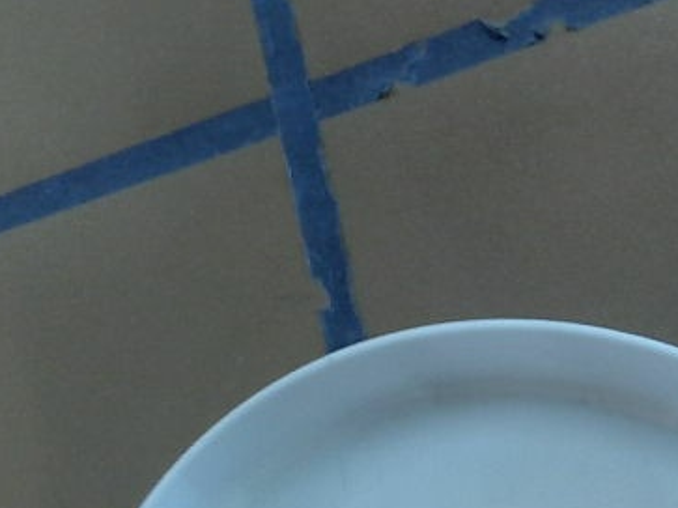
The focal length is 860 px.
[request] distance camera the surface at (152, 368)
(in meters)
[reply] about 0.209 m
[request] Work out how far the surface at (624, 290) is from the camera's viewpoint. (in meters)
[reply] about 0.169 m
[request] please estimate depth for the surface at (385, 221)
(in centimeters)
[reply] about 19.1 cm
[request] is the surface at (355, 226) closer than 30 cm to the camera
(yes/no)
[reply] yes
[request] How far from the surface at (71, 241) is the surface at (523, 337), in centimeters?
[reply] about 12.0 cm
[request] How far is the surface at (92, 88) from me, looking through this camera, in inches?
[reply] about 9.0 in
